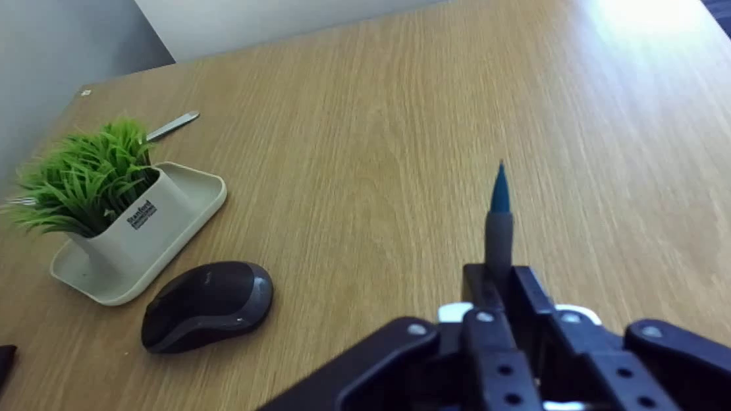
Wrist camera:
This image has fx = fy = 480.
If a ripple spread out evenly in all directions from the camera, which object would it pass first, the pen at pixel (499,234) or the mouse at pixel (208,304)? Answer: the pen
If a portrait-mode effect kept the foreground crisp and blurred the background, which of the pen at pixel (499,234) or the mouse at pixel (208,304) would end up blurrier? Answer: the mouse
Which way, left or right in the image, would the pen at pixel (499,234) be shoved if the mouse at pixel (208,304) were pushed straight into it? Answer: right
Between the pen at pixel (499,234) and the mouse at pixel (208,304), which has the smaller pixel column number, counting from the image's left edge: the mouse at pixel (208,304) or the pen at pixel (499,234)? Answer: the mouse
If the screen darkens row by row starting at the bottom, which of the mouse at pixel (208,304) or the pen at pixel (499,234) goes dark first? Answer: the mouse
